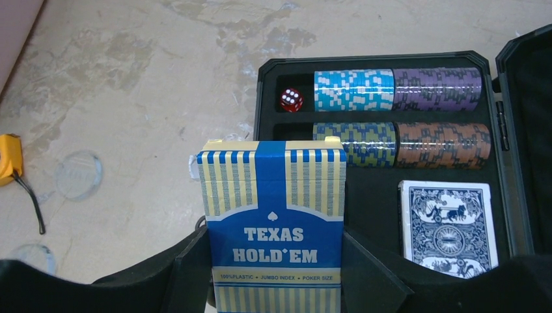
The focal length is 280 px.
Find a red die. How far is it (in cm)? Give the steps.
Position in the image: (290, 98)
Edge pixels: (280, 100), (303, 100)
Size in pixels = 303 - 280 = 23 px
Physical size ≈ 2.2 cm
Distance = focal length * physical size / size in pixels = 280 * 2.2 / 23 = 26.8 cm
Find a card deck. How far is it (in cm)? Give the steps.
Position in the image: (449, 244)
Edge pixels: (403, 231), (493, 225)
Size in pixels = sqrt((493 - 403)^2 + (231 - 225)^2) = 90 px
Physical size ≈ 6.6 cm
Distance = focal length * physical size / size in pixels = 280 * 6.6 / 90 = 20.5 cm
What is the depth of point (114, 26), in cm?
39.6
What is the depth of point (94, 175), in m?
0.331
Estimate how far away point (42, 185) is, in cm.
34.8
